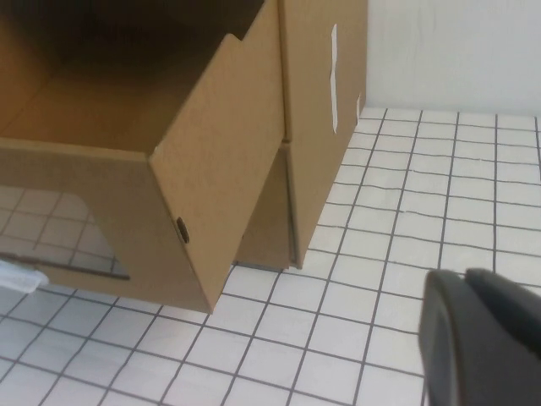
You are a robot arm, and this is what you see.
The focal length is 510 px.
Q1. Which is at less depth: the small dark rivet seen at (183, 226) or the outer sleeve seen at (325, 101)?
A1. The small dark rivet is closest.

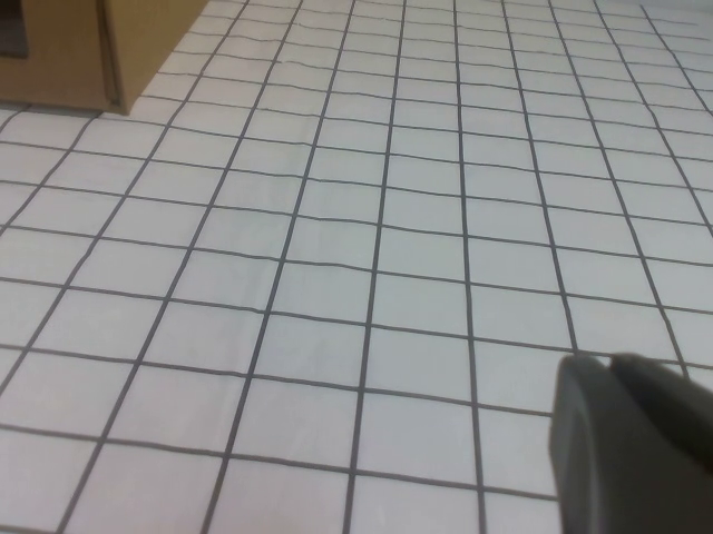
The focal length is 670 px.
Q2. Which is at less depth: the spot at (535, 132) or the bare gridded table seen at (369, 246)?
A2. The bare gridded table seen at (369, 246) is closest.

